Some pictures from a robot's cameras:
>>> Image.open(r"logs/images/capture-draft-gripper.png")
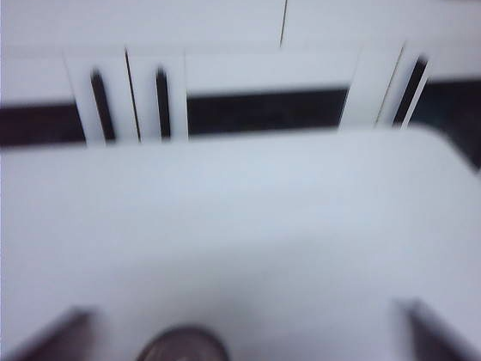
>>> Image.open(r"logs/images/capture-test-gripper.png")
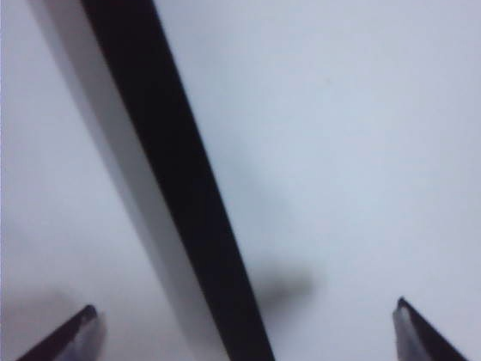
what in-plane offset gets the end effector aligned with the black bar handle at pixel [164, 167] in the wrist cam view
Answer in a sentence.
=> Correction is 0.022 m to the left and 0.028 m up.
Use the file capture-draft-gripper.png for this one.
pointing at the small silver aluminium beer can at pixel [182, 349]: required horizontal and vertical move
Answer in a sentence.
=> Adjust 0.049 m to the left and 0.127 m down.
